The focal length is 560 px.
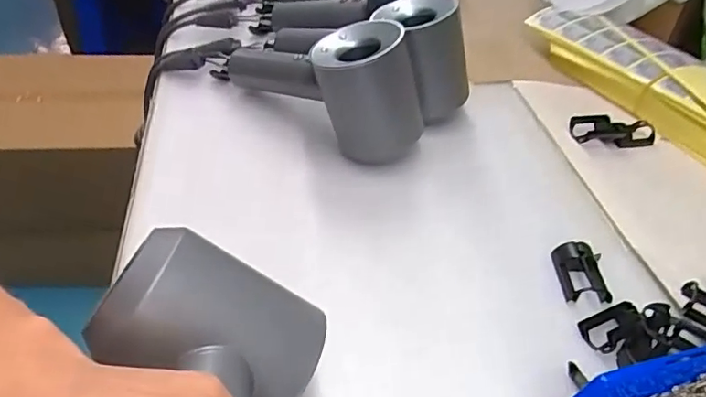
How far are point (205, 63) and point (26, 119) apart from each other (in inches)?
32.95

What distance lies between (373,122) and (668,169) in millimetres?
290

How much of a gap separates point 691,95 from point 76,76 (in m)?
1.217

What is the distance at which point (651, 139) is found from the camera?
1.780 ft

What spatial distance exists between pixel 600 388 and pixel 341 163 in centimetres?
27.9

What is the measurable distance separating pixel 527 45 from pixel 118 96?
2.852 feet

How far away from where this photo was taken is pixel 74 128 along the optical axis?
3.905ft

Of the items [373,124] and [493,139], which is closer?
[373,124]

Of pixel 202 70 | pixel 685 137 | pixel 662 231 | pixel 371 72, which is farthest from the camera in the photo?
pixel 202 70

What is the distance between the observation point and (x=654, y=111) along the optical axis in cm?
55.8

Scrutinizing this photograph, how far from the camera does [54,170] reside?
3.543 feet

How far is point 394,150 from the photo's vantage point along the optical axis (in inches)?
18.65

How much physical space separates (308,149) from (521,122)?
0.677 ft

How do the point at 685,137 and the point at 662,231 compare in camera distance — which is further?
the point at 685,137

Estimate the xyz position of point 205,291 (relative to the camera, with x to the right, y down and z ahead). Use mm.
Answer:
(-71, 45, 270)

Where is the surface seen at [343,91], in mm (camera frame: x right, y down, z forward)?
(-7, -83, 432)

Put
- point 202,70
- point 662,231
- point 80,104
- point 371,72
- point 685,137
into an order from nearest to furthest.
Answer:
point 371,72
point 662,231
point 685,137
point 202,70
point 80,104

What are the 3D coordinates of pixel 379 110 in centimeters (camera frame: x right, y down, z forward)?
(2.2, -7.0, 44.6)

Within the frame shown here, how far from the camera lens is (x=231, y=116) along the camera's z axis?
1.937ft

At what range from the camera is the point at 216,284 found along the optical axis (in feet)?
0.900

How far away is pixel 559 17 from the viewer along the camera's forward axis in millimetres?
657

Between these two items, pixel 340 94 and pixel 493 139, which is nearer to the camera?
pixel 340 94

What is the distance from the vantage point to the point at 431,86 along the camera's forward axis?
1.642 feet
